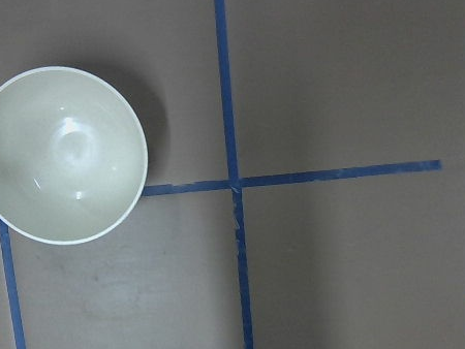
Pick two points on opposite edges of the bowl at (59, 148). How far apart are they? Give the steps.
True span ~ 15.2 cm
Edge pixels: (59, 67), (59, 244)
Apparent span = 244 - 67 = 177 px
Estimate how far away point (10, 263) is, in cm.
49.5
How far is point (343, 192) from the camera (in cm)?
48.1
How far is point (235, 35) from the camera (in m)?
0.46
